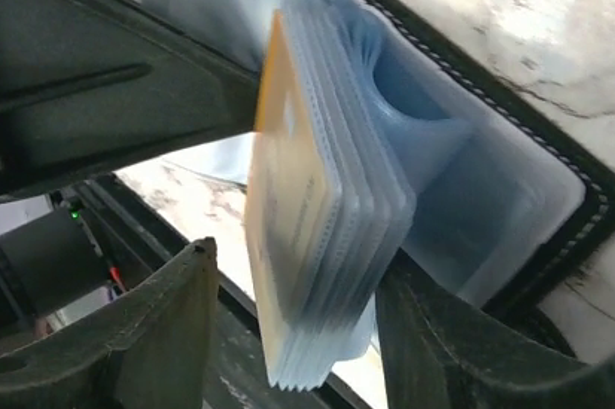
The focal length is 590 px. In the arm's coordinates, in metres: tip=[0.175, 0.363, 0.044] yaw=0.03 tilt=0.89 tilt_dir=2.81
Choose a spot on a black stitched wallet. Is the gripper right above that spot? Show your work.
Black stitched wallet: at (523, 205)
Going straight down, the gripper lands at: (294, 253)
Gap right in the picture ≈ 0.044 m
Gap up in the picture ≈ 0.025 m
Picture right, in the arm's axes = (cos(yaw), sin(yaw)) = (cos(0.03), sin(0.03)) = (1.000, 0.030)
Picture up, in the arm's axes = (-sin(yaw), cos(yaw)) = (-0.030, 1.000)
Move = gap right × picture right + gap up × picture up = 0.044 × (1.000, 0.030) + 0.025 × (-0.030, 1.000) = (0.043, 0.026) m
Target = tip + move = (0.175, 0.363) + (0.043, 0.026) = (0.218, 0.389) m
Length of the move = √(0.043² + 0.026²) = 0.050 m
Lined up (within 0.02 m)? 0.050 ≥ 0.02, so no
